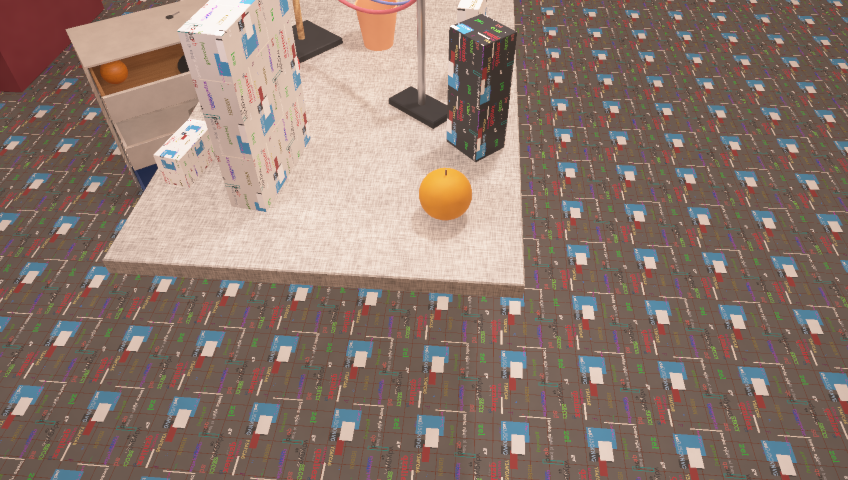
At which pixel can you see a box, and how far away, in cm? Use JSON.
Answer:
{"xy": [185, 154], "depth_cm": 94.2}

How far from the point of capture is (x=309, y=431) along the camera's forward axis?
1513 mm

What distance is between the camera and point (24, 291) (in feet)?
6.001

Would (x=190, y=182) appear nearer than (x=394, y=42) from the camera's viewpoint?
Yes

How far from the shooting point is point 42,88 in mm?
2607

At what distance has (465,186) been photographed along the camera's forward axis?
0.877 metres

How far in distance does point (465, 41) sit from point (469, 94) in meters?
0.082

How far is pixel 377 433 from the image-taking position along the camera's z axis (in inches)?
59.40

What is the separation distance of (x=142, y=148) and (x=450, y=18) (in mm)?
1078

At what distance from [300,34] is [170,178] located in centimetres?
46.4

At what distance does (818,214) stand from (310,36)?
175.7 cm

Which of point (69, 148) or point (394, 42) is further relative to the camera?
point (69, 148)

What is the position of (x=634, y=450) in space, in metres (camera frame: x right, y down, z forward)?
(0.504, 0.504, 1.475)

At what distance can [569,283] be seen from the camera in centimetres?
184.1

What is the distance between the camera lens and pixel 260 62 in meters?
0.833

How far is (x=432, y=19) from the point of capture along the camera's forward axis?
1365 millimetres

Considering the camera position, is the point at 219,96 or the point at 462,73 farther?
the point at 462,73

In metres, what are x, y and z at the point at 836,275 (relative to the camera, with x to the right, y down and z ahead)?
(1.245, 0.107, 1.858)
